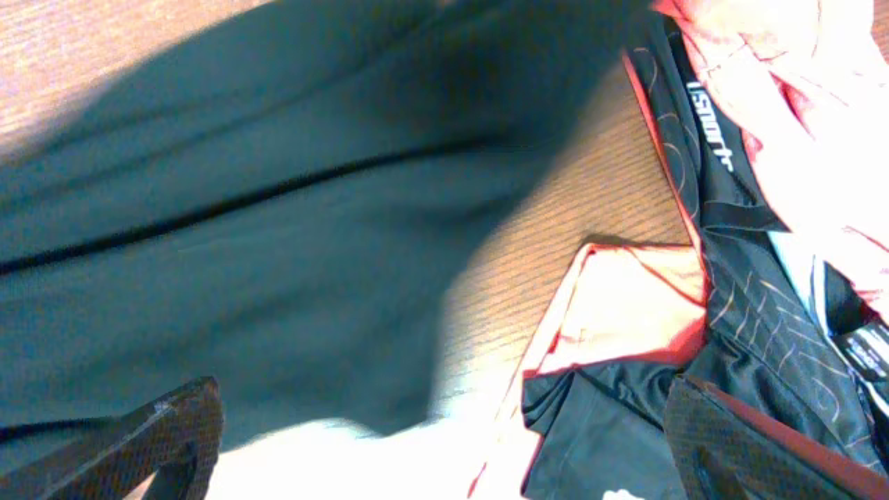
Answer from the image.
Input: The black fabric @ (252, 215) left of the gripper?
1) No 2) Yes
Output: 2) Yes
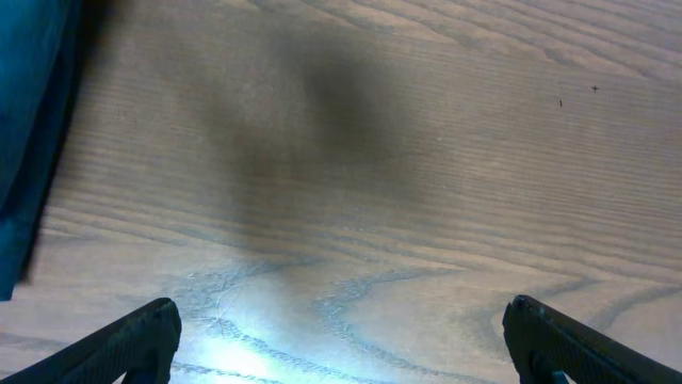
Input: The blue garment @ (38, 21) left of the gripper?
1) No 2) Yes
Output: 2) Yes
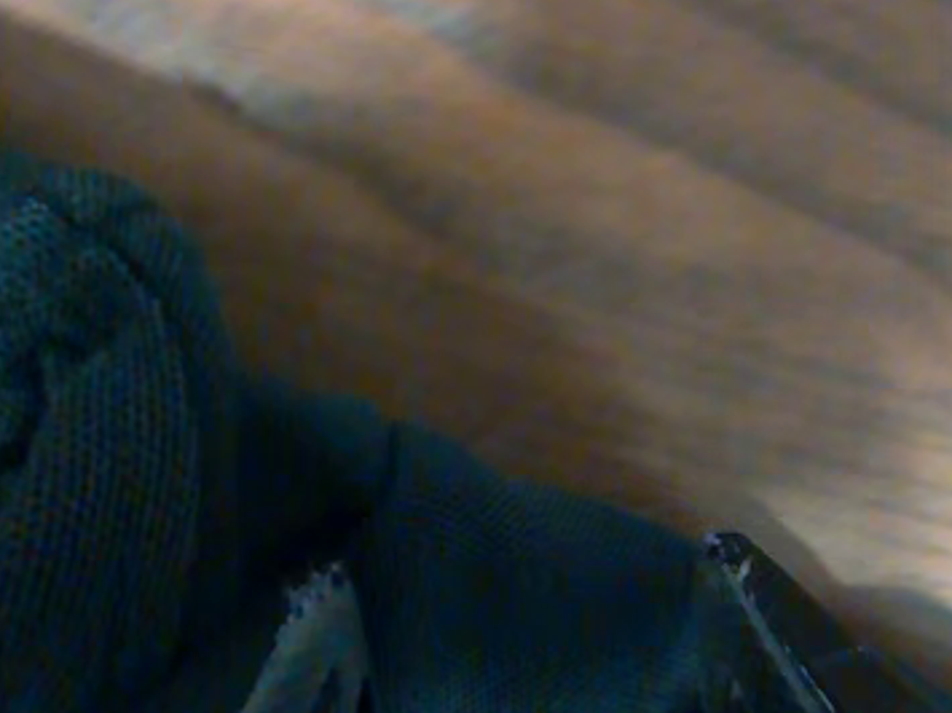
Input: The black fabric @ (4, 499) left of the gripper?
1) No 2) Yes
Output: 2) Yes
